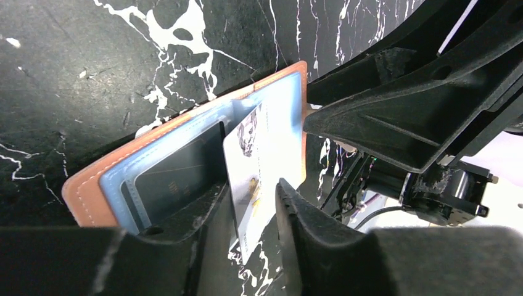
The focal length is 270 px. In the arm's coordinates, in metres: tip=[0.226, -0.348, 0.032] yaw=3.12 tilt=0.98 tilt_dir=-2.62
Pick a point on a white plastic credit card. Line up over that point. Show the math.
White plastic credit card: at (246, 153)
Spot straight below the gripper: (249, 180)
Offset right in the picture ~ -0.002 m
Offset up in the picture ~ 0.018 m
Picture right, in the arm's axes = (cos(yaw), sin(yaw)) = (cos(3.12), sin(3.12)) = (-1.000, 0.022)
Picture up, in the arm's axes = (-sin(yaw), cos(yaw)) = (-0.022, -1.000)
Move = offset right * picture right + offset up * picture up = -0.002 * (-1.000, 0.022) + 0.018 * (-0.022, -1.000) = (0.002, -0.018) m
New position = tip + move = (0.226, -0.348) + (0.002, -0.018) = (0.228, -0.366) m
Length of the move = sqrt(0.002**2 + (-0.018)**2) = 0.018 m
Lined up before moving (within 0.02 m)? 0.018 < 0.02, so yes
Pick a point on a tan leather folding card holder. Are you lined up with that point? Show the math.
Tan leather folding card holder: at (92, 188)
Spot straight below the gripper: (249, 180)
Offset right in the picture ~ -0.073 m
Offset up in the picture ~ 0.028 m, after correcting for the viewing angle (in raw pixels, the point is below the landing spot)
Picture right, in the arm's axes = (cos(yaw), sin(yaw)) = (cos(3.12), sin(3.12)) = (-1.000, 0.022)
Picture up, in the arm's axes = (-sin(yaw), cos(yaw)) = (-0.022, -1.000)
Move = offset right * picture right + offset up * picture up = -0.073 * (-1.000, 0.022) + 0.028 * (-0.022, -1.000) = (0.072, -0.030) m
New position = tip + move = (0.226, -0.348) + (0.072, -0.030) = (0.298, -0.378) m
Length of the move = sqrt(0.072**2 + (-0.030)**2) = 0.078 m
Lined up (within 0.02 m)? 0.078 >= 0.02, so no
